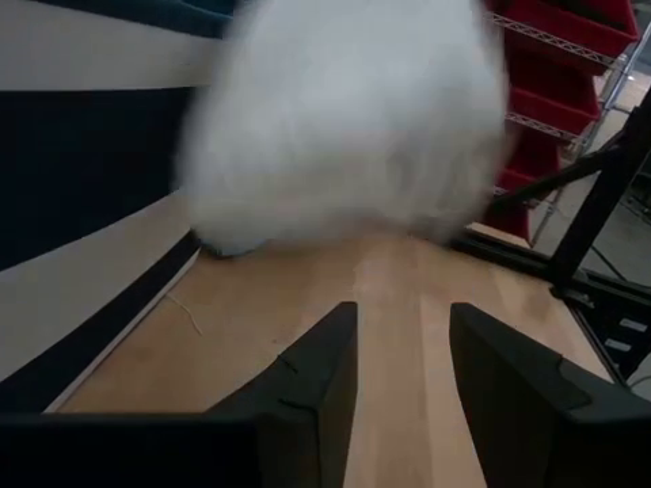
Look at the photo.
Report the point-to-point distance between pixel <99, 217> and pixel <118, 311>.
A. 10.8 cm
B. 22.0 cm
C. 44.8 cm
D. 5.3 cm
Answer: A
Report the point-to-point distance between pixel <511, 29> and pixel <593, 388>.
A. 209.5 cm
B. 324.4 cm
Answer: A
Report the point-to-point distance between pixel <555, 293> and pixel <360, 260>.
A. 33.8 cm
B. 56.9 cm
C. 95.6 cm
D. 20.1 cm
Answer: A
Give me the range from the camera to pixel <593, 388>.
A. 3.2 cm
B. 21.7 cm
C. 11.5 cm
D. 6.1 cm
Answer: D
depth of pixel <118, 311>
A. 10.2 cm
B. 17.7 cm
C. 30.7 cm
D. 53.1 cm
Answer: C
